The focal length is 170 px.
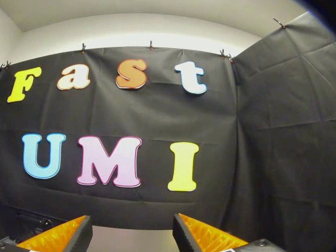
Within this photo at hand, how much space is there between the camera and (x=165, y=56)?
108.7cm

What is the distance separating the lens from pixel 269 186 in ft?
2.303

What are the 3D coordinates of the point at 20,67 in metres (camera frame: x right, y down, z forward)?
(-1.195, -0.662, 0.945)

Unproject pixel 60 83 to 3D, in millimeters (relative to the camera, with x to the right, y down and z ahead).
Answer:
(-698, -360, 941)

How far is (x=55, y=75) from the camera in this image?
0.956 m

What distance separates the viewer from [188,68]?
1071mm

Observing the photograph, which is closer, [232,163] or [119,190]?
[119,190]

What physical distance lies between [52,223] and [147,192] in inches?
20.03

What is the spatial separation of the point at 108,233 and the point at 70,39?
1.687 m

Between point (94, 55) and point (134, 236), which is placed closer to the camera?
point (134, 236)

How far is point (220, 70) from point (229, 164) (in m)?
0.738

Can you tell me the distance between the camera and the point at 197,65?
1100mm

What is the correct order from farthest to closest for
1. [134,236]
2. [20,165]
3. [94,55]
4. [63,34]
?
[63,34] → [94,55] → [20,165] → [134,236]

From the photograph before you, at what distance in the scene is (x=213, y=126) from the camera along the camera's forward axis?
3.275ft

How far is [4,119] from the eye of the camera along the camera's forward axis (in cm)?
77.8

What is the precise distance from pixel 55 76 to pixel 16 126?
0.490 metres

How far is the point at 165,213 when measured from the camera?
79.4 centimetres

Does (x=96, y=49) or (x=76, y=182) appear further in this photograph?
(x=96, y=49)

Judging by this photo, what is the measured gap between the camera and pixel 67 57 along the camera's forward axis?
1.025 metres

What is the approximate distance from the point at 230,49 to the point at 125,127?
4.056 ft

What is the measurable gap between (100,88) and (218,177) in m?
0.933

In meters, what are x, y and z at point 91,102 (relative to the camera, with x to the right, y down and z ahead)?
(-0.447, -0.174, 0.933)

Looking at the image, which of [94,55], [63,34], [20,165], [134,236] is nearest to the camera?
[134,236]
